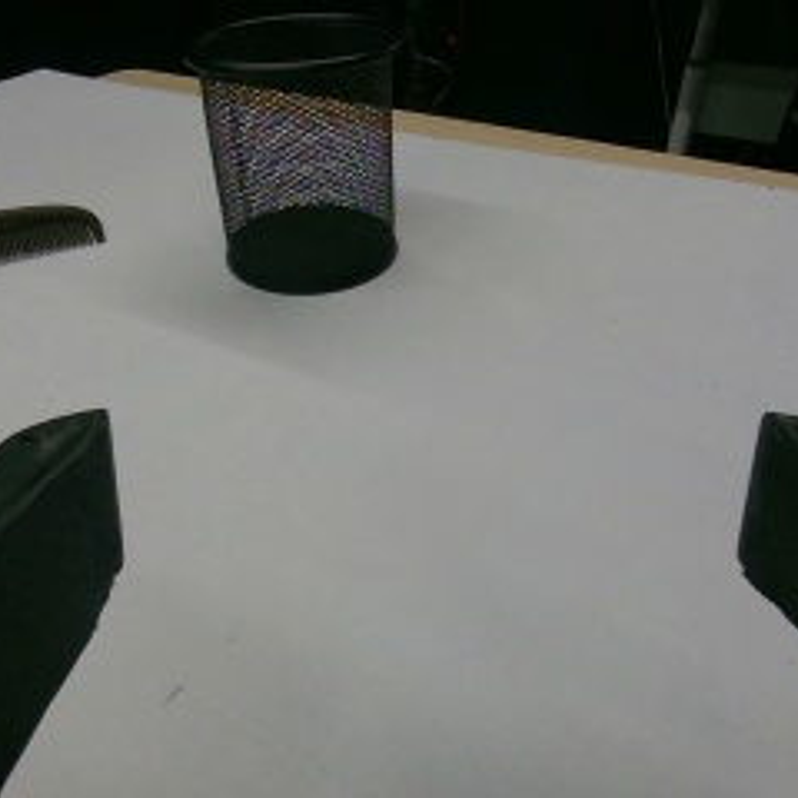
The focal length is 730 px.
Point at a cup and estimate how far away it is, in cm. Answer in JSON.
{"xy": [294, 71], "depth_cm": 26.2}
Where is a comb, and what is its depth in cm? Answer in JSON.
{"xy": [11, 234], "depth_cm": 36.7}
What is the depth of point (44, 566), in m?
0.07
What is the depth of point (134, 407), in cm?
26.8
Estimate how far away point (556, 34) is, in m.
1.78
